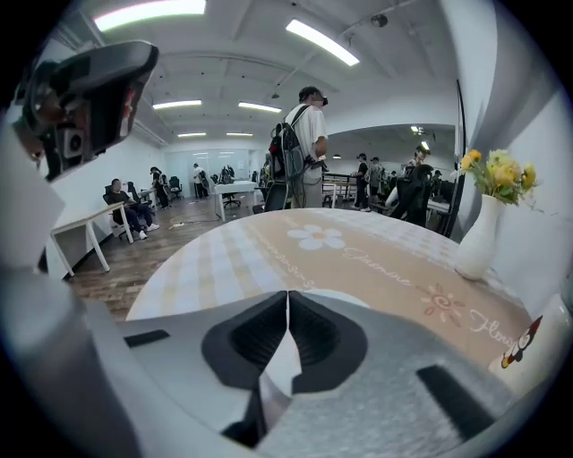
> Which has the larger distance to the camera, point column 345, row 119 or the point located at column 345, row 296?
Out of point column 345, row 119 and the point located at column 345, row 296, the one further from the camera is point column 345, row 119.
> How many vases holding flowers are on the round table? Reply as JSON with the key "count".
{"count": 1}
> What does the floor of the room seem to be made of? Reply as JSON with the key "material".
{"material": "wood or wood-look planks"}
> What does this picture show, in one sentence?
A wide-angle view from a gripper shows a round table with a patterned tablecloth and a vase of yellow flowers, in a large white room where several people are standing or sitting.
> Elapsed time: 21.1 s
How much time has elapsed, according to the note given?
The elapsed time is 21.1 seconds.
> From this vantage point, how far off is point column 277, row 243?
The picture puts point column 277, row 243 at a depth of 0.37 meters.
